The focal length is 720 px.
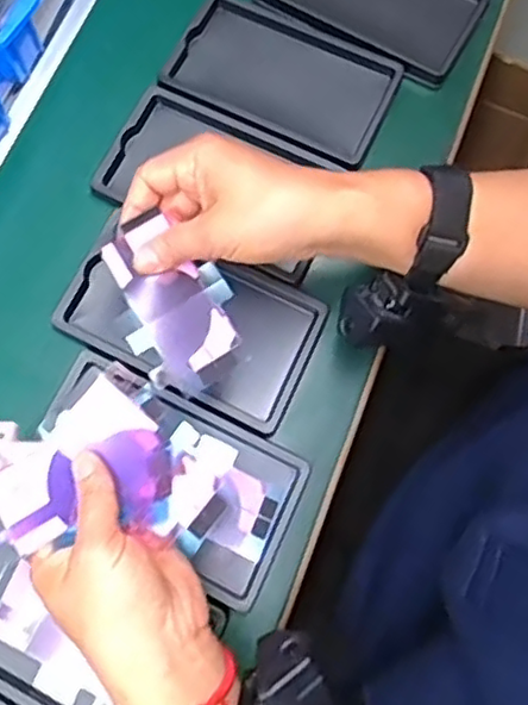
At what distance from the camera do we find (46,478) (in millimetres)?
385

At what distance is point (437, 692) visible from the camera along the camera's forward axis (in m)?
0.310

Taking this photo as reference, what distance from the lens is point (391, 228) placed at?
0.383 metres

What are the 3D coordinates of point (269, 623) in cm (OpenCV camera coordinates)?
(0.1, 14.7, 43.8)

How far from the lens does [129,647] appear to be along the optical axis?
346mm

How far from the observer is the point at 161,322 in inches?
16.08

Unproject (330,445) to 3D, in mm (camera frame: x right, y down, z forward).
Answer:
(39, 54, 466)

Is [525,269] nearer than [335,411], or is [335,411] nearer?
[525,269]

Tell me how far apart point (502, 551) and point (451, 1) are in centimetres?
42.1

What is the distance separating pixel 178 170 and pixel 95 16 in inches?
9.12

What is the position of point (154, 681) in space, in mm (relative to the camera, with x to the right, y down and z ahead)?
(-51, 142, 348)

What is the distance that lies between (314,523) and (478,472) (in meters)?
0.124

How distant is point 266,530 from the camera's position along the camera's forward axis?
0.457m

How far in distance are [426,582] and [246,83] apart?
363 millimetres

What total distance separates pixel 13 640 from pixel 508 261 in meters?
0.354

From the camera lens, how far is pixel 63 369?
0.485 m

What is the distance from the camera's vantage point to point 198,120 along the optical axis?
1.641 feet

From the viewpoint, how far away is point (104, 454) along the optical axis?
0.393 meters

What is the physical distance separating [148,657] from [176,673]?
0.61 inches
